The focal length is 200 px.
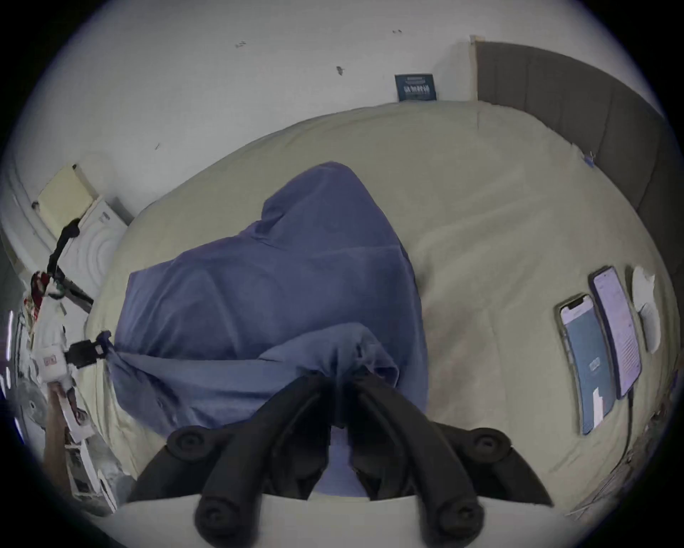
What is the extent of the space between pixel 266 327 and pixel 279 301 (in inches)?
1.12

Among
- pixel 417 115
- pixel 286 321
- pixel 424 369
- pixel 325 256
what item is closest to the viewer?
pixel 424 369

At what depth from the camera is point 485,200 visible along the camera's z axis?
0.676ft

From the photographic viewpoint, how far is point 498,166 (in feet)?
0.760

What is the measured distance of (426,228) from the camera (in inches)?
8.18

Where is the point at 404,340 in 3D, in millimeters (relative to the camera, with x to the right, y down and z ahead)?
(49, 51, 148)

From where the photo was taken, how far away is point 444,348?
14.3 cm

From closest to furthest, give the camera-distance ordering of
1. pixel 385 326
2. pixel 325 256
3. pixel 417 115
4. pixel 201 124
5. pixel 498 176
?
pixel 385 326
pixel 325 256
pixel 498 176
pixel 417 115
pixel 201 124

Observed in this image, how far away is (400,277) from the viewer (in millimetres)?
173

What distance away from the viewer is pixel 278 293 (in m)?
0.195

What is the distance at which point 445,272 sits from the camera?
17.7 cm

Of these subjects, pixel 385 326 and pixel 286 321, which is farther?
pixel 286 321

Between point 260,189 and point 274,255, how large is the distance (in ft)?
0.727

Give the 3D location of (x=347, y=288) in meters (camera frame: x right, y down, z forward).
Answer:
(0.005, 0.012, 0.179)

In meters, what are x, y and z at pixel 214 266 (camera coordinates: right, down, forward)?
(-0.168, -0.011, 0.234)

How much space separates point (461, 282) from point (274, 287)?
183mm

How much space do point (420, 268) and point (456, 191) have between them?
0.135 metres

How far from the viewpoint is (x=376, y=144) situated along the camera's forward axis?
35.1 centimetres

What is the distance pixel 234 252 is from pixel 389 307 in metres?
0.202

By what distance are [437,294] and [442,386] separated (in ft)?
0.261

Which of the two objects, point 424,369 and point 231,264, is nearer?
point 424,369

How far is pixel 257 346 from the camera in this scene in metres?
0.174

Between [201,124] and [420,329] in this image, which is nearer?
[420,329]
